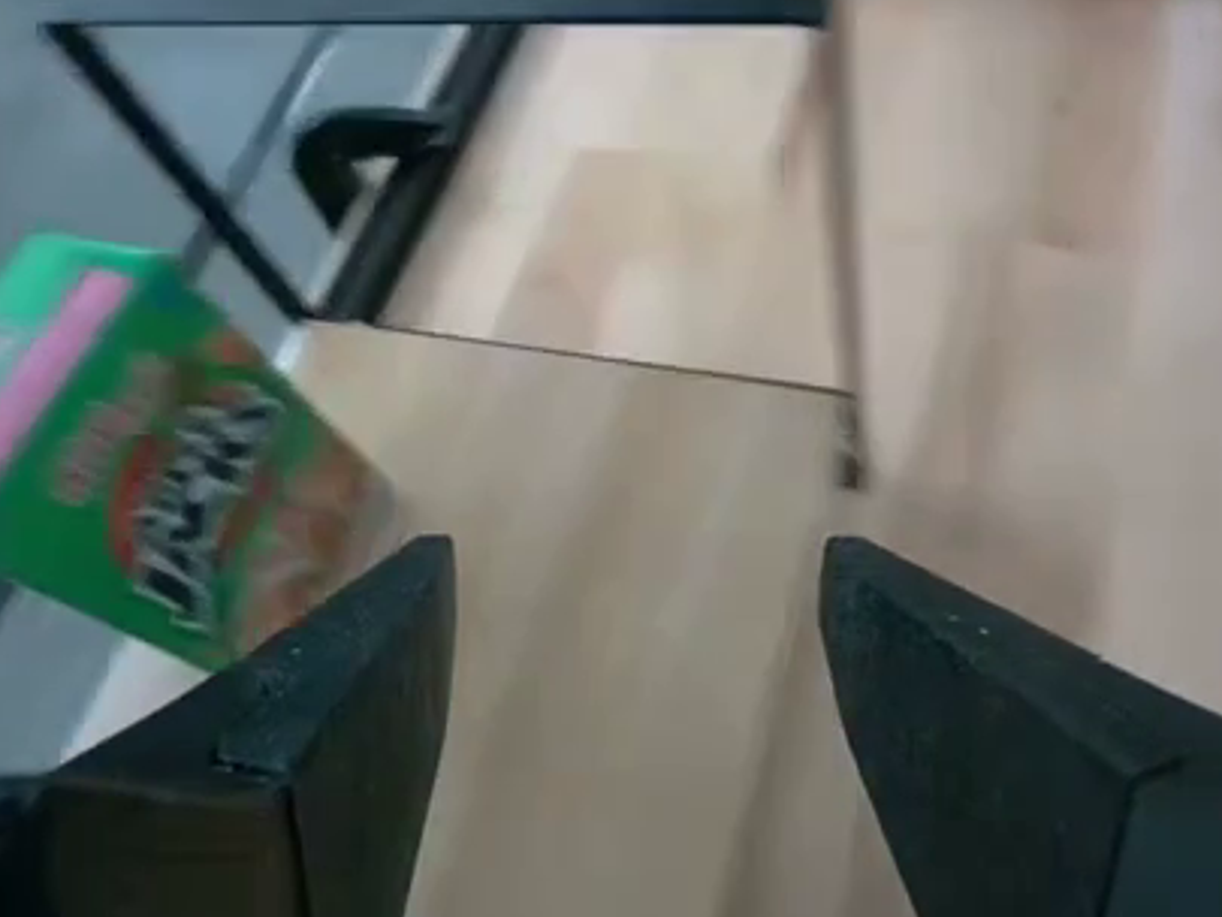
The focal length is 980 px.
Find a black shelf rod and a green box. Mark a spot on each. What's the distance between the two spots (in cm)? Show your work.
Black shelf rod: pixel (454, 7), depth ≈ 19.3 cm
Green box: pixel (122, 487), depth ≈ 21.2 cm
Gap across the image ≈ 12.2 cm
Depth gap = 21.2 - 19.3 = 1.9 cm
Distance = sqrt(gap across the image^2 + depth gap^2) = sqrt(12.2^2 + 1.9^2) = 12.3 cm
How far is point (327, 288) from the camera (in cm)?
39.9
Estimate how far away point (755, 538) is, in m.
0.260
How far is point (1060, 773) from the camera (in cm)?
6.4
